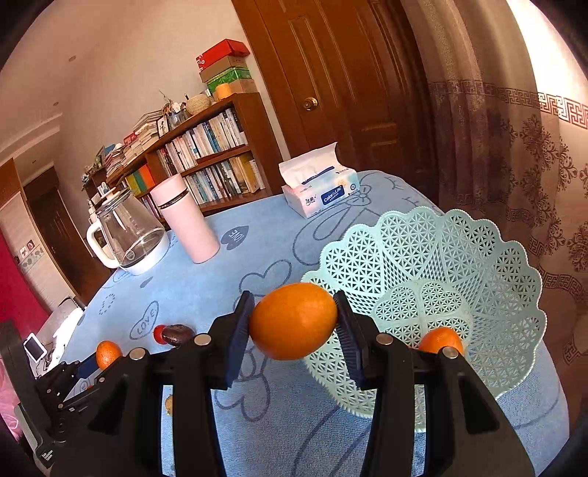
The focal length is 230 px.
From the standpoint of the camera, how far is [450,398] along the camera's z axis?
42 mm

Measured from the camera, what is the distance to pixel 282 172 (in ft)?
1.316

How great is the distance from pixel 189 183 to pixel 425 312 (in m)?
1.482

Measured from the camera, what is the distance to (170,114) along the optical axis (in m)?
1.062

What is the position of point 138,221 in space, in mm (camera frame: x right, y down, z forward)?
(-359, -46, 441)

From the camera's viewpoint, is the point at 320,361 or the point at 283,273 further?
the point at 283,273

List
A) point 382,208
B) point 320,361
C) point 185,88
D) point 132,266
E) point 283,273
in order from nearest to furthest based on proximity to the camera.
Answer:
1. point 320,361
2. point 283,273
3. point 382,208
4. point 132,266
5. point 185,88

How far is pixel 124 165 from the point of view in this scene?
1.375 meters

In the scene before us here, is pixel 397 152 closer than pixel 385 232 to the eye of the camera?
No

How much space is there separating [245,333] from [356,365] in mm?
52

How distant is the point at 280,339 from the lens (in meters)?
0.092

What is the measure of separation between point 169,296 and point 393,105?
3.809ft

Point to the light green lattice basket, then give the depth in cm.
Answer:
(478, 264), 17.2 cm

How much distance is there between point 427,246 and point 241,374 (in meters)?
0.240

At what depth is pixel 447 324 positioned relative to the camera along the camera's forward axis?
0.528 feet

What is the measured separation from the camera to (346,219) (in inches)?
14.07

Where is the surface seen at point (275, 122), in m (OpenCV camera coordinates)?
(-0.087, -0.649, 1.119)

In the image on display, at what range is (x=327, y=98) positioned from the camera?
3.150ft
